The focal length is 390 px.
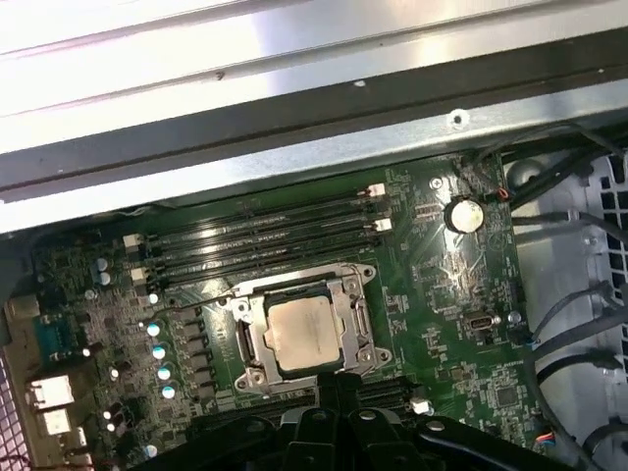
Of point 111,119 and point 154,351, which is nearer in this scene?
point 154,351

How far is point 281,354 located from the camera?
0.810ft

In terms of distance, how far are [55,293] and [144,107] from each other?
13.7 centimetres

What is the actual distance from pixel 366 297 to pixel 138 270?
141mm

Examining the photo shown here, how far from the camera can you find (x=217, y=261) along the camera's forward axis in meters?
0.248

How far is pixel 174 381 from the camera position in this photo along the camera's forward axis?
0.836 ft

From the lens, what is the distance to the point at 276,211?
24.5 centimetres

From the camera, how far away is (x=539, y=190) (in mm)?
256

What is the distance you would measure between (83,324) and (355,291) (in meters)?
0.178

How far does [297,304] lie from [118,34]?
0.219 metres

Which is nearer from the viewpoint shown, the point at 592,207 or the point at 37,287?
the point at 37,287

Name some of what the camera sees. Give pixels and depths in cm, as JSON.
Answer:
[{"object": "socket", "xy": [358, 325], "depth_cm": 24.7}, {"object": "cpu", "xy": [302, 335], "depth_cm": 24.5}]

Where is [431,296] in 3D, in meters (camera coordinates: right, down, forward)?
(0.077, 0.036, 0.253)

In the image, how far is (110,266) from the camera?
24.9cm

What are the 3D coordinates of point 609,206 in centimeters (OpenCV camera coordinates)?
(19.2, -2.2, 24.8)

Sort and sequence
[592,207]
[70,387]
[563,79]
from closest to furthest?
1. [563,79]
2. [70,387]
3. [592,207]

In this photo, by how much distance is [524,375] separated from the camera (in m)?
0.257

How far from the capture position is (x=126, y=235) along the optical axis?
0.230m
